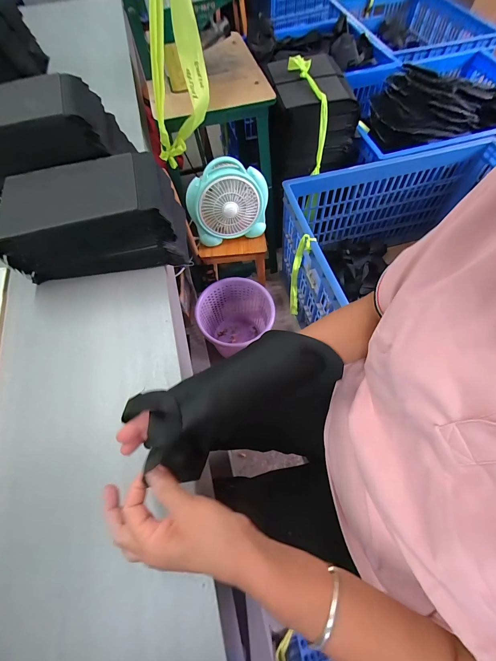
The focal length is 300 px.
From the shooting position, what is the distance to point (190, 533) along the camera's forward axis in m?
0.248

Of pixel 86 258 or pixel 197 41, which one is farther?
pixel 197 41

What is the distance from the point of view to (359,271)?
1.209m

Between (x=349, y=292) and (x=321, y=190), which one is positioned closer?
(x=321, y=190)

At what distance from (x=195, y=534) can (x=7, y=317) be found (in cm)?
50.4

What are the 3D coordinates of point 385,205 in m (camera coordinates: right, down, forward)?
(0.560, -0.510, 1.206)

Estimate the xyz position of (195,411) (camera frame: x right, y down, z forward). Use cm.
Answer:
(-5.3, 8.1, 29.5)

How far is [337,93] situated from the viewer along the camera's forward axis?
0.956m

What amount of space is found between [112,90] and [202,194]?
504 millimetres

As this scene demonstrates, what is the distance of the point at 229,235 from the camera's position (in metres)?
0.953

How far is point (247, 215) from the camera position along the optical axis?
90.1 cm

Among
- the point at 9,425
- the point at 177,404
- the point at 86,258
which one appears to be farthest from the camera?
the point at 86,258

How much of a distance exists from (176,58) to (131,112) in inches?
8.12

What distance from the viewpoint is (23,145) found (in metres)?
0.522

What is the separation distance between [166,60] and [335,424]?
3.124ft

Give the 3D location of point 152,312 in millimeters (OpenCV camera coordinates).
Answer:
(-165, -32, 511)

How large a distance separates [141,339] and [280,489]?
1.134ft

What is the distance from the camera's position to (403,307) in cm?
27.3

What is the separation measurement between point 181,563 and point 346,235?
4.279ft

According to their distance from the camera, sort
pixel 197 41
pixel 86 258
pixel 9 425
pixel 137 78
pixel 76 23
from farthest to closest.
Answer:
pixel 137 78
pixel 76 23
pixel 197 41
pixel 86 258
pixel 9 425

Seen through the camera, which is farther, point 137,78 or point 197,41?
point 137,78

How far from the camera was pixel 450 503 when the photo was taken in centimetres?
21.7

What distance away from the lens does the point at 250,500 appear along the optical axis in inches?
18.59
